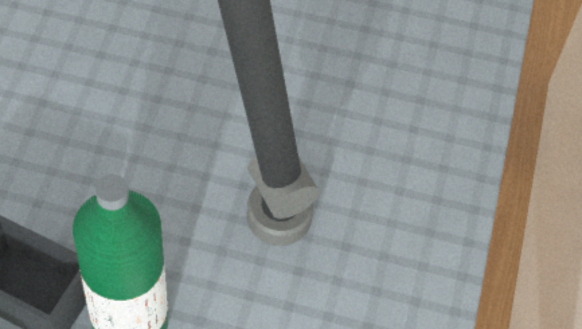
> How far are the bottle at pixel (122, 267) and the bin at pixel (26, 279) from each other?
Somewhere around 0.9ft.
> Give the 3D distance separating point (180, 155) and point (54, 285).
Best guess: 0.8ft.
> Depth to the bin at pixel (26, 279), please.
That's 4.5ft.
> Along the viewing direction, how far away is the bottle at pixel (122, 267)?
3.8ft, roughly.
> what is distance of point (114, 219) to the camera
It's roughly 3.7ft from the lens.
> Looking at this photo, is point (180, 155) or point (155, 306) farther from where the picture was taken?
Point (180, 155) sits farther back.
